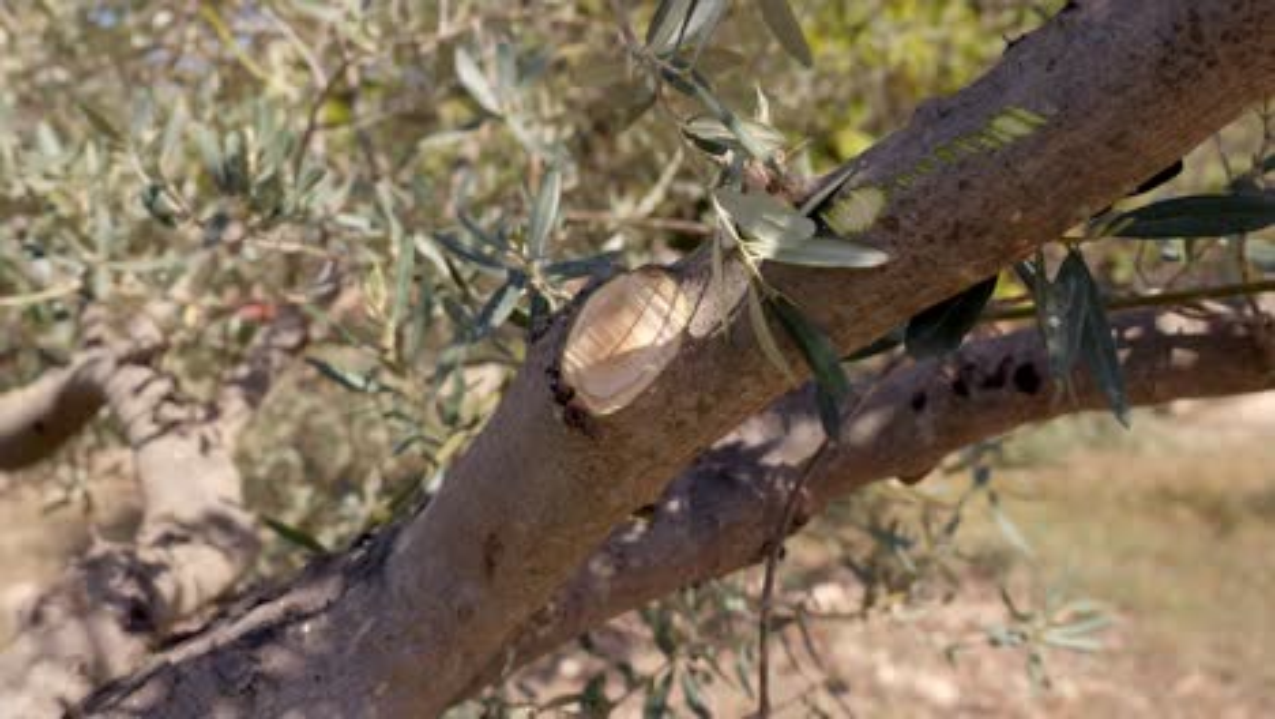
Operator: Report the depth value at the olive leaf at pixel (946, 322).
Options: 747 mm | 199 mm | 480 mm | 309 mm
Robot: 747 mm
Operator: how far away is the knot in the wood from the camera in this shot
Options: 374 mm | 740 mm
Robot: 740 mm
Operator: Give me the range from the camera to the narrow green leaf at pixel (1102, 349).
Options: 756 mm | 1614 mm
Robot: 756 mm
